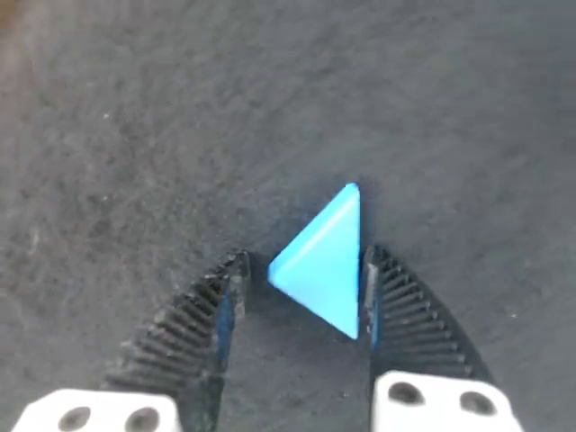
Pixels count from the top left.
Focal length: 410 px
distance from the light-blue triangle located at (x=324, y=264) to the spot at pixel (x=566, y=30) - 8.4 centimeters
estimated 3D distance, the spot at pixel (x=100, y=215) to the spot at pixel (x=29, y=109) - 3.1 centimeters
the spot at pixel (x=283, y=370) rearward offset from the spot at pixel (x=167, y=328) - 4.3 centimeters
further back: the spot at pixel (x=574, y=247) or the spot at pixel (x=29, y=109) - The spot at pixel (x=574, y=247)
